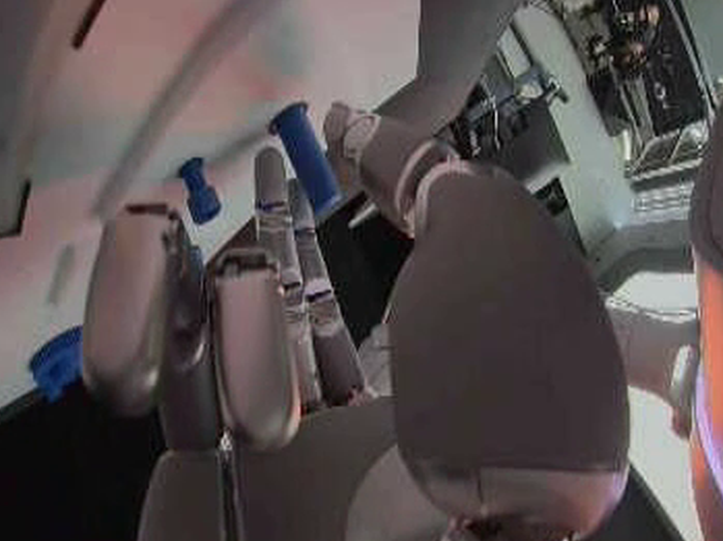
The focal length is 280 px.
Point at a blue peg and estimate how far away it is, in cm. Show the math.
Location: (307, 158)
Endpoints: (284, 108), (335, 203)
Apparent size = √((335 − 284)² + (203 − 108)²) = 108 px
Physical size ≈ 4.6 cm
Depth = focal length × physical size ÷ apparent size = 280 × 4.6 ÷ 108 = 11.9 cm
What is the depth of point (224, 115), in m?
0.100
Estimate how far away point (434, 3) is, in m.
0.139
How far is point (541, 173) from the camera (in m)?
1.266
